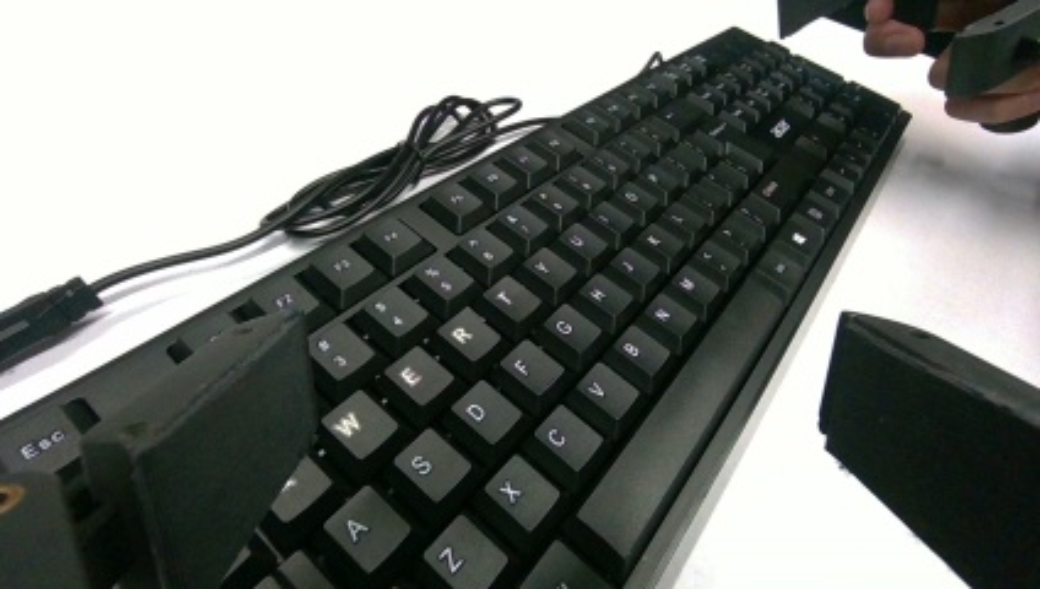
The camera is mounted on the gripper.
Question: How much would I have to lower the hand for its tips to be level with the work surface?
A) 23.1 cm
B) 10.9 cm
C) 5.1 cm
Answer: C

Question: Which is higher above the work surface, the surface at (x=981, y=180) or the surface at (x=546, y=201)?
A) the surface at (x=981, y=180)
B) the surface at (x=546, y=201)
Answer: B

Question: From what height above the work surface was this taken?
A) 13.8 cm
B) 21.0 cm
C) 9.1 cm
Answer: A

